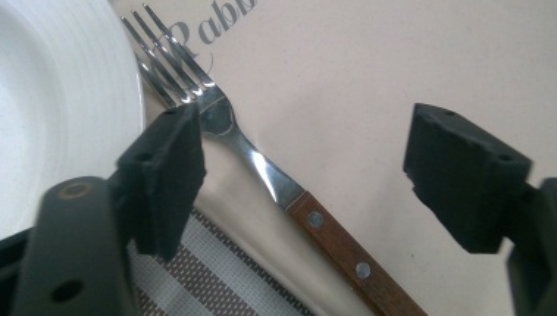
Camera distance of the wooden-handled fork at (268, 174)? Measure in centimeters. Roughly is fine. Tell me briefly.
In this image, the depth of the wooden-handled fork at (268, 174) is roughly 14 centimeters.
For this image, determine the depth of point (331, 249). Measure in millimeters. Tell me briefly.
Point (331, 249) lies at roughly 125 millimeters from the camera.
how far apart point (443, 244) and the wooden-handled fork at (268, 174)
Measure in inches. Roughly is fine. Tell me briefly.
Point (443, 244) and the wooden-handled fork at (268, 174) sit about 3 inches from each other.
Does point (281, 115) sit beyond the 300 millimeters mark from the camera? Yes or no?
no
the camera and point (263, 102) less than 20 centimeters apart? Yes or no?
yes
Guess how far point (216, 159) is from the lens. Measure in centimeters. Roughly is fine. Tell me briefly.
Point (216, 159) is at a depth of 14 centimeters.
